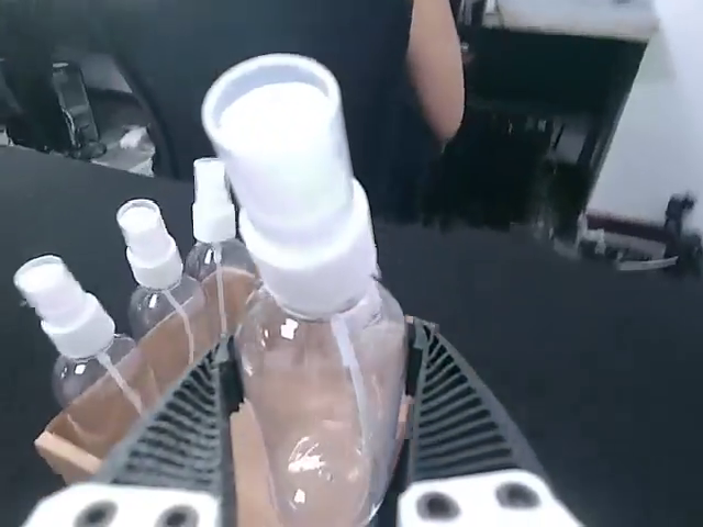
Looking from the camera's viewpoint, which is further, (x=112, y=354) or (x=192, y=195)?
(x=192, y=195)

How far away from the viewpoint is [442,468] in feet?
0.28

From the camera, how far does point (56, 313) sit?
20.8cm

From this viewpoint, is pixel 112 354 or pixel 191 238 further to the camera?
pixel 191 238

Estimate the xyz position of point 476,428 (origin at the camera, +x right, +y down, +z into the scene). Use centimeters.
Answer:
(2.2, 3.1, 9.4)

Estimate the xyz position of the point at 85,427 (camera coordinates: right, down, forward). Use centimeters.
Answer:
(-13.9, 8.3, 25.1)

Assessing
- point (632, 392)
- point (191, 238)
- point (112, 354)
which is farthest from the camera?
point (191, 238)

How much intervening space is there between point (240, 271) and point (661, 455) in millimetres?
273

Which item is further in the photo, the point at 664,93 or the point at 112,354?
the point at 664,93

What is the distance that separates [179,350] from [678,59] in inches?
54.40

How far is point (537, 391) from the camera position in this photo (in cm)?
32.7

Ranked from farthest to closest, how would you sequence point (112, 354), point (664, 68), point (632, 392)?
point (664, 68), point (632, 392), point (112, 354)

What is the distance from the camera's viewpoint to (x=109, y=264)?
1.415 feet

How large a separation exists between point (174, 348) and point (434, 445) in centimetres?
23.8

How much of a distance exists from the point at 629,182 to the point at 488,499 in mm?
1562

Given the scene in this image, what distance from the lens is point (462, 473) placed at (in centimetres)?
8.4

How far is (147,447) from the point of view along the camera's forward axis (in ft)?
0.30

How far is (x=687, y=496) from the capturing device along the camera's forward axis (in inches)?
10.79

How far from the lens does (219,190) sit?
268 mm

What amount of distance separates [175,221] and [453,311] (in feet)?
0.91

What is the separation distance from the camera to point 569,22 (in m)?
1.23

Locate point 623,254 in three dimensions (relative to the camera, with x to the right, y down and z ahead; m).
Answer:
(0.764, -0.028, 1.442)

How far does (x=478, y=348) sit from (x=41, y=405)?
0.976ft
